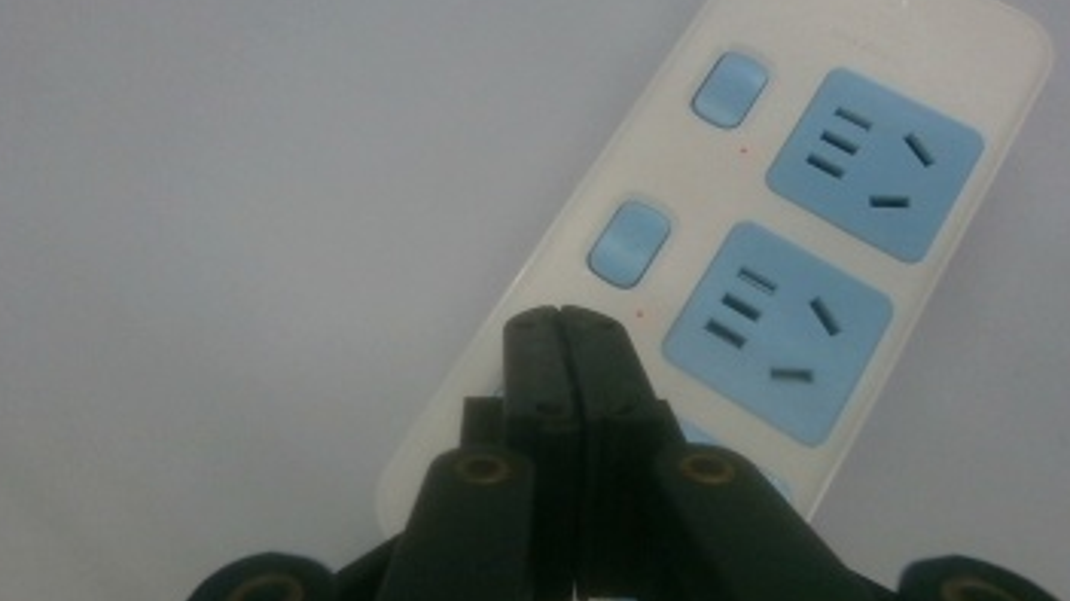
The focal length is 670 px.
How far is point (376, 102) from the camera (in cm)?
18.1
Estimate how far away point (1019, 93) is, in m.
0.141
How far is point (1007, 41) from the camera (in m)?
0.145
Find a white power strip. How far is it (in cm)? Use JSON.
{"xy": [757, 230], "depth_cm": 13.5}
